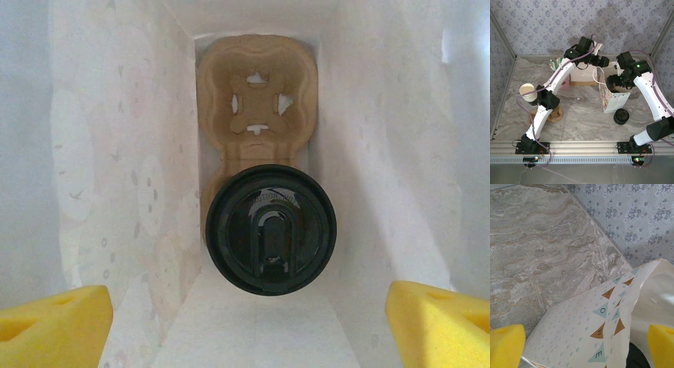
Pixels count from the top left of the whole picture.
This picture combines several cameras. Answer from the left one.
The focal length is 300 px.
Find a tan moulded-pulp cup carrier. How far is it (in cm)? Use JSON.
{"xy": [257, 99], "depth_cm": 31.0}
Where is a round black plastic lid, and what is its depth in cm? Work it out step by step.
Pixel: (271, 230)
Endpoints: (206, 230), (335, 230)
Span in pixels = 335 − 206 = 129 px
Physical span ≈ 8.4 cm
Distance = focal length × physical span / span in pixels = 300 × 8.4 / 129 = 19.5 cm
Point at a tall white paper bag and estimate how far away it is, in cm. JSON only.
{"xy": [115, 192], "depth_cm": 13.9}
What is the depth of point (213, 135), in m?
0.280
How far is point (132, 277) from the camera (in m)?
0.152
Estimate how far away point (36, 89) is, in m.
0.092
